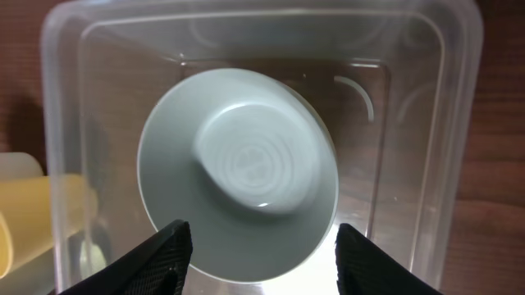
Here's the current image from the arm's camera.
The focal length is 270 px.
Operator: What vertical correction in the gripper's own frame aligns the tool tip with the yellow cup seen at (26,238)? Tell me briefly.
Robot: Shift 7.3cm down.
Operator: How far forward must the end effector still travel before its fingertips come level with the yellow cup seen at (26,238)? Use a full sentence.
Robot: For the fingertips to be even with the yellow cup seen at (26,238), the arm must advance 7.7cm.
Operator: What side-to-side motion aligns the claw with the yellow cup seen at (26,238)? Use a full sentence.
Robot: With respect to the gripper tips, the lateral displacement of the yellow cup seen at (26,238) is 17.4cm left.
